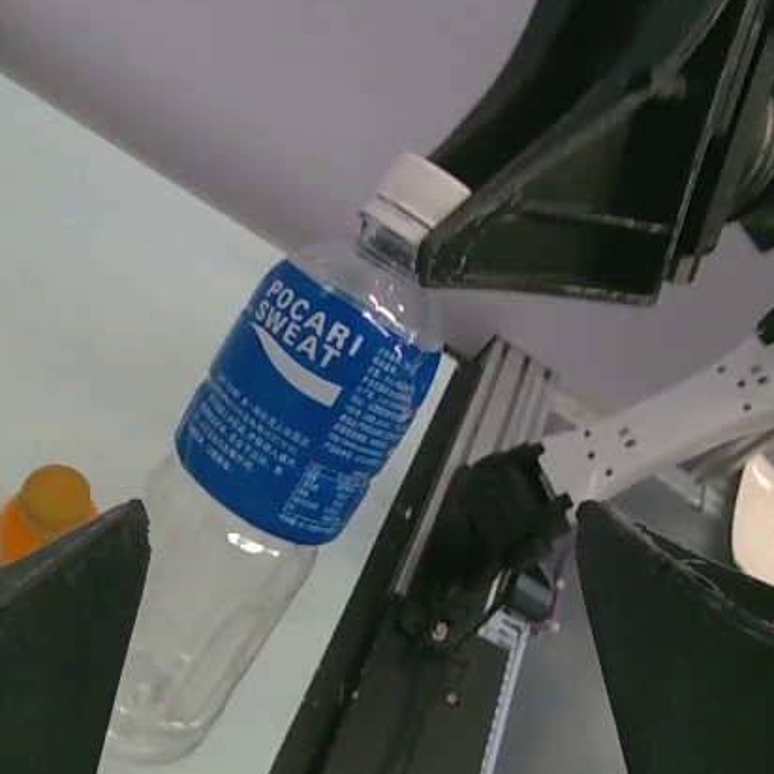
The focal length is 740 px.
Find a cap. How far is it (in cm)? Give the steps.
Pixel: (417, 194)
Opposite edges: (397, 232), (436, 168)
Size in pixels = sqrt((436 - 397)^2 + (232 - 168)^2) = 75 px
Real size: about 2.2 cm
Distance from the camera = focal length * real size / size in pixels = 740 * 2.2 / 75 = 21.7 cm
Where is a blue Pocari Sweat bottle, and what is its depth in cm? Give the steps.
Pixel: (309, 397)
Opposite edges: (190, 406), (356, 505)
Size in pixels = sqrt((356 - 190)^2 + (505 - 406)^2) = 193 px
Real size: about 5.8 cm
Distance from the camera = focal length * real size / size in pixels = 740 * 5.8 / 193 = 22.2 cm
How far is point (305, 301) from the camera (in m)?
0.205
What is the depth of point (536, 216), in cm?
21.4
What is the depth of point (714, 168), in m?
0.221
